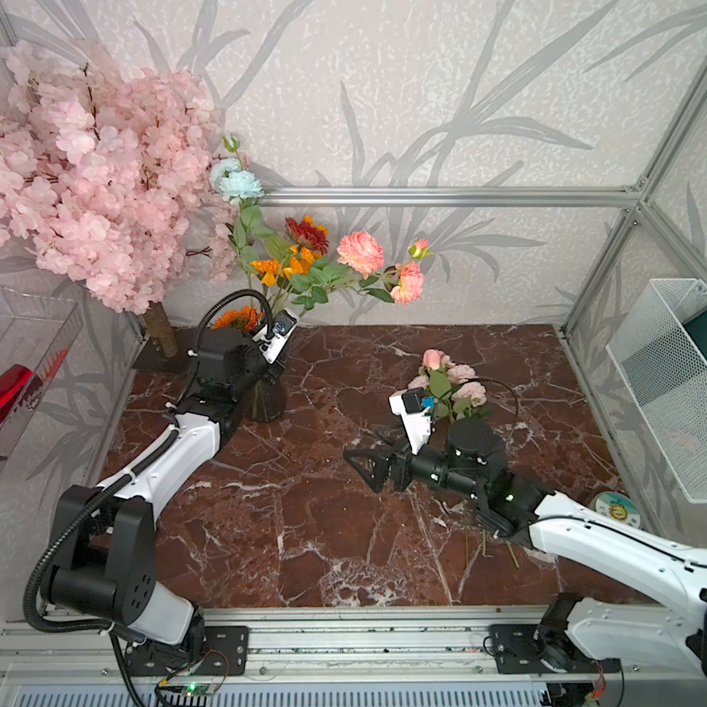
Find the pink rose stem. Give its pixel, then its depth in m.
(433, 358), 1.047 m
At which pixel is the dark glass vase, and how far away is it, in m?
(265, 402), 1.007 m
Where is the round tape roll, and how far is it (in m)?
(615, 505), 0.828 m
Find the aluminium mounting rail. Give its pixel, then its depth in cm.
(427, 647), 76.6 cm
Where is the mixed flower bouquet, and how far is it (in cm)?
(295, 268), 80.8 cm
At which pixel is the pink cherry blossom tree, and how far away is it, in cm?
(130, 212), 80.8 cm
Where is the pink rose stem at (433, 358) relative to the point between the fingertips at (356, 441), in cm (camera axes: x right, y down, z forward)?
19.2, -14.0, 31.5
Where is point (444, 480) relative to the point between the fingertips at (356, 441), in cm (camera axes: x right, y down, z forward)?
12.0, 4.2, -8.8
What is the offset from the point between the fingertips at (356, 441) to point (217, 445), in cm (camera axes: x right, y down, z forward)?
-19.8, -1.1, -10.2
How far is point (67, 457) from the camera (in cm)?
96.5
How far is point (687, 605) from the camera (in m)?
0.44
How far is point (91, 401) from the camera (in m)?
1.06
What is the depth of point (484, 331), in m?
1.24
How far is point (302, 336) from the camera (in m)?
1.22
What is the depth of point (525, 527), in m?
0.56
